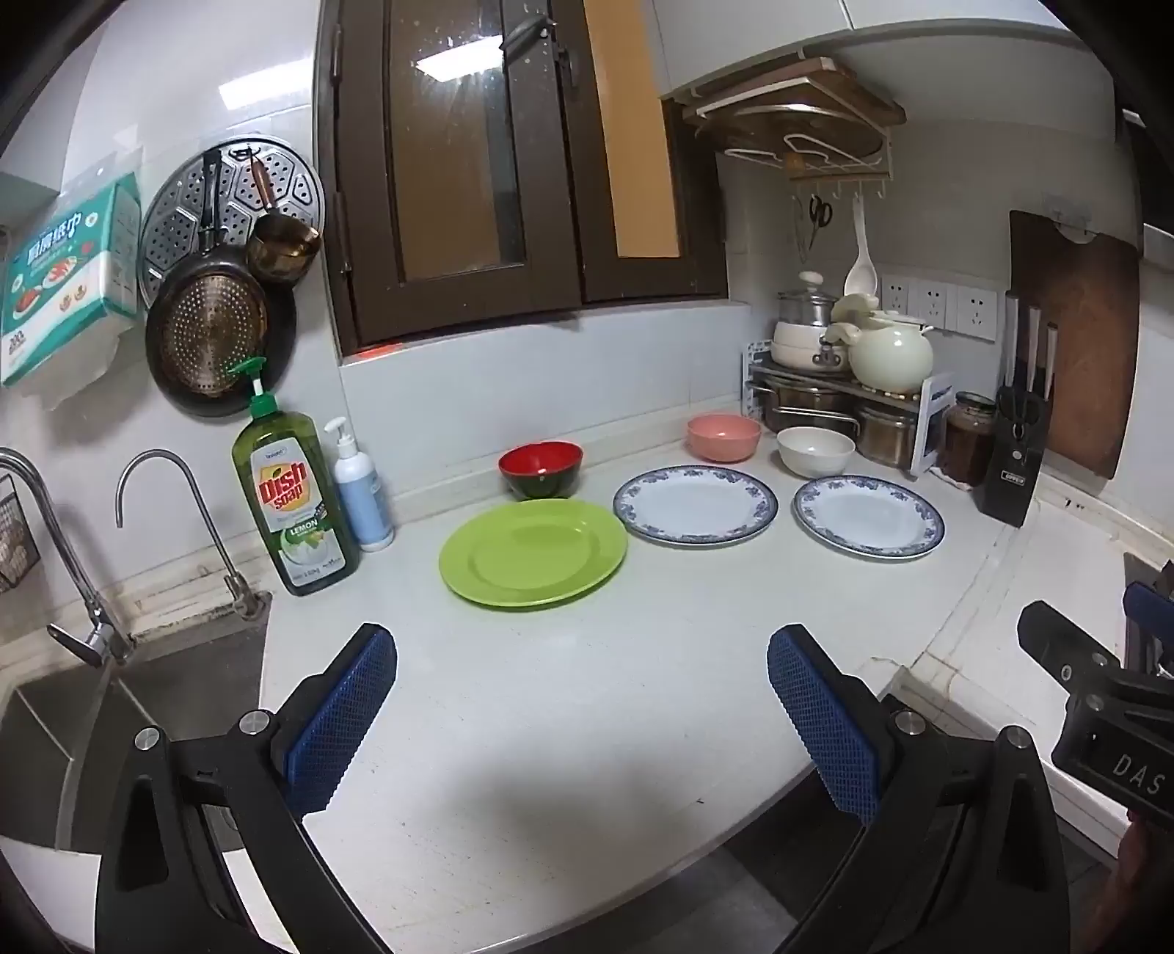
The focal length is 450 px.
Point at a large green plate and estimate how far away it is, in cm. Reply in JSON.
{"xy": [532, 551], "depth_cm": 53.2}
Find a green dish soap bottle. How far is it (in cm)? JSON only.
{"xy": [279, 461], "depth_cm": 42.1}
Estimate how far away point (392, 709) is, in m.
0.331
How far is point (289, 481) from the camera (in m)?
0.436
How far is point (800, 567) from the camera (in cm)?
45.0
